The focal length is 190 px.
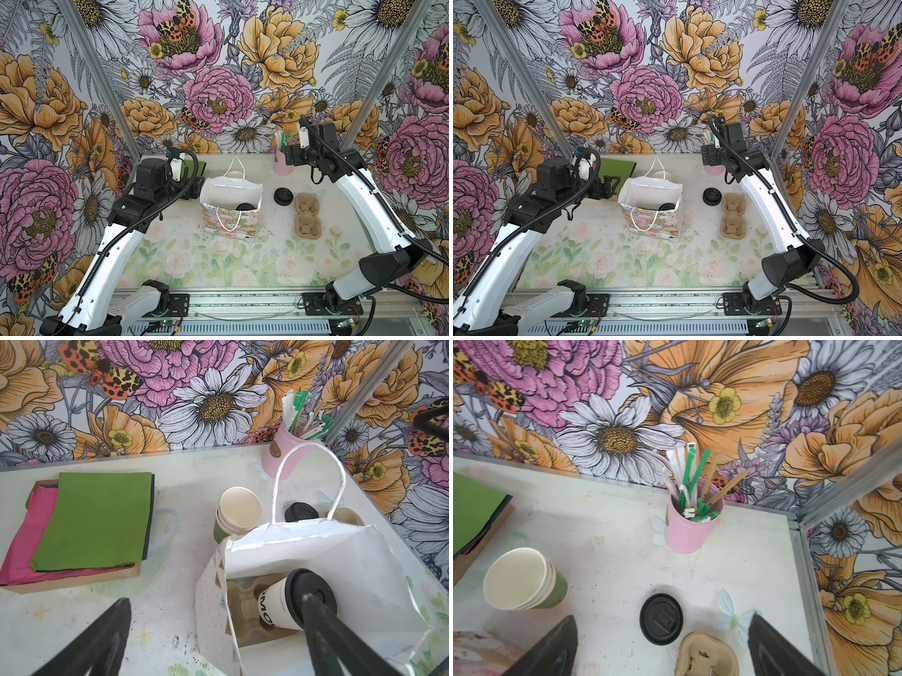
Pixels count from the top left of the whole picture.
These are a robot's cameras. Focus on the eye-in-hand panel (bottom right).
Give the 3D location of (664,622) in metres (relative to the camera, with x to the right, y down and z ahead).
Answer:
(-0.026, 0.212, 0.359)

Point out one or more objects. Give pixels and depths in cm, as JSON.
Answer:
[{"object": "pink cup", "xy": [690, 532], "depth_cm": 37.8}]

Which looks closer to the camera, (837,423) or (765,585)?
(837,423)

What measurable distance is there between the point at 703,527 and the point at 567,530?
343 millimetres

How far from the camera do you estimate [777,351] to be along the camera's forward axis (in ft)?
1.013

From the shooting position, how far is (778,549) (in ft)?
1.717

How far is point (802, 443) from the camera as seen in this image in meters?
0.426

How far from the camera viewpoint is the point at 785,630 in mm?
424

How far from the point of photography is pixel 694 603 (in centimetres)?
41.9

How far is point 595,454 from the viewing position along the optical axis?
0.508 m

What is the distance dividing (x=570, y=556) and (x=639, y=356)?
1.345 feet

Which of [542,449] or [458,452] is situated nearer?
[542,449]

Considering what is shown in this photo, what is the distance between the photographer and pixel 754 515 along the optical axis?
0.567 metres

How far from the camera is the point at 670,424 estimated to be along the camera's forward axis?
1.369 feet

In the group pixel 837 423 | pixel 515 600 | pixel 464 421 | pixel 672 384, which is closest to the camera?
pixel 515 600

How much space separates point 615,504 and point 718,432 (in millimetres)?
313

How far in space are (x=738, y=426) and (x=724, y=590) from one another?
34.2 centimetres

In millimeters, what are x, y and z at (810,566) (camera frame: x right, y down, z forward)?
(370, 153, 552)
